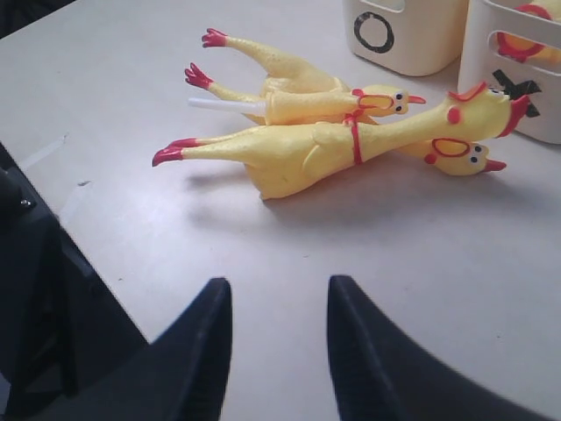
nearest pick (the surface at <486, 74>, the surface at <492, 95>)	the surface at <492, 95>
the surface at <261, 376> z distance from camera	0.369m
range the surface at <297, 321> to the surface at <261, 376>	0.056m
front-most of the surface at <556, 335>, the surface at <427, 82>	the surface at <556, 335>
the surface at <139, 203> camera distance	0.510m
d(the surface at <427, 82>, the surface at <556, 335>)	0.336m
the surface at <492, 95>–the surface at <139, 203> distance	0.388m
